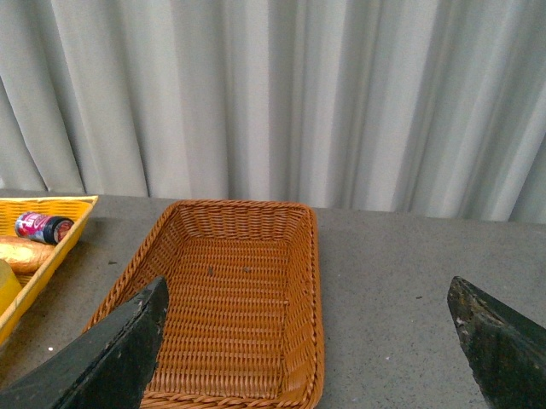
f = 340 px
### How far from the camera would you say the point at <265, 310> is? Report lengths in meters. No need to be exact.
0.44 meters.

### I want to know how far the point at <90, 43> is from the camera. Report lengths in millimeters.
553 millimeters.

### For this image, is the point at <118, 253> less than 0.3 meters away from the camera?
No.

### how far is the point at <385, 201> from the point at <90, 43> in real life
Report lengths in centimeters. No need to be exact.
60 centimeters.

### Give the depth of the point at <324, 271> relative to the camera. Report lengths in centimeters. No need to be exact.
53 centimeters.

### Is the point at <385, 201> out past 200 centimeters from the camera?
No.

